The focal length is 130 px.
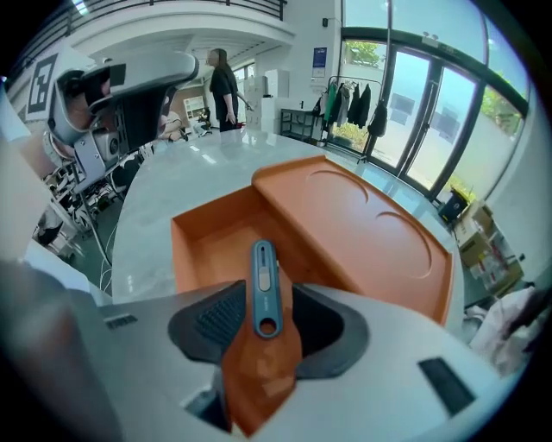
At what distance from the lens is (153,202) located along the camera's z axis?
23.8cm

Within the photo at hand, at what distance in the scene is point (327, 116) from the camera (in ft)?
6.220

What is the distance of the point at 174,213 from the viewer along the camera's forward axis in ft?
0.701

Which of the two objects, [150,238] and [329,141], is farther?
[329,141]

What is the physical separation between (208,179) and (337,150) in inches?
124.04

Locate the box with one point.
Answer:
(366, 227)

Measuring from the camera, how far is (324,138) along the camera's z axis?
249.7 cm

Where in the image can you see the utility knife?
(261, 274)

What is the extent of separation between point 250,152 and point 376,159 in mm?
2998

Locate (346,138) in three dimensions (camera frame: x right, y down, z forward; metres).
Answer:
(1.679, -1.824, 2.356)

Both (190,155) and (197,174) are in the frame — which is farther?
(190,155)

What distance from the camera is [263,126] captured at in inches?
117.03

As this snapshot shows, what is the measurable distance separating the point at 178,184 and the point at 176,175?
0.062 metres

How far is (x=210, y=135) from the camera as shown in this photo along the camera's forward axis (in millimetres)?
620

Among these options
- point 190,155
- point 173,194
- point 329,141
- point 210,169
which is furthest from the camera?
point 329,141

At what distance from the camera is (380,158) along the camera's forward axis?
6.654ft

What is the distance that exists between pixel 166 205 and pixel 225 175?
150 millimetres

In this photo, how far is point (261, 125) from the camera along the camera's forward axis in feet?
9.827

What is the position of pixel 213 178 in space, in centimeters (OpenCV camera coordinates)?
(-13.7, -10.4, 29.4)
